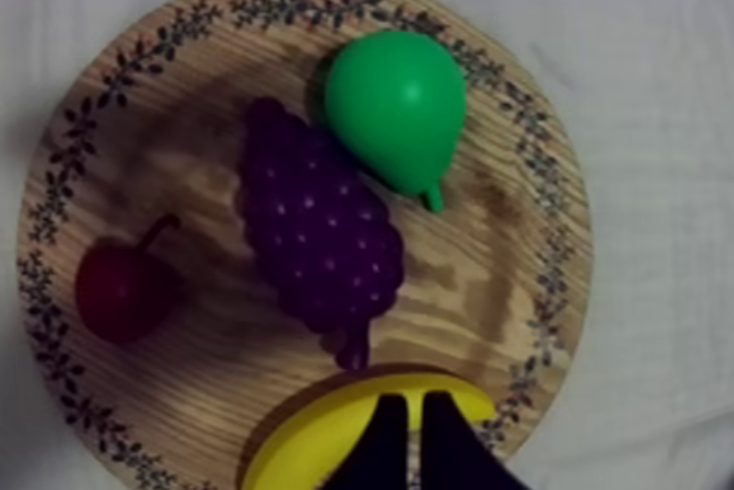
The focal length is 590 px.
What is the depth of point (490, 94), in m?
0.31
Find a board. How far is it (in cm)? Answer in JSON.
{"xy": [507, 278], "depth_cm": 33.1}
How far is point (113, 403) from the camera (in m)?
0.29
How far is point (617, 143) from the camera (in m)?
0.34
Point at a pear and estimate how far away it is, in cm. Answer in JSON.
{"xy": [394, 101], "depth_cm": 24.6}
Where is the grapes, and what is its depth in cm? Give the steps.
Location: (317, 232)
Edge pixels: (244, 123), (373, 316)
Span in pixels = sqrt((373 - 244)**2 + (316 - 123)**2) = 232 px
True span ~ 11.1 cm
Depth = focal length * true span / span in pixels = 590 * 11.1 / 232 = 28.2 cm
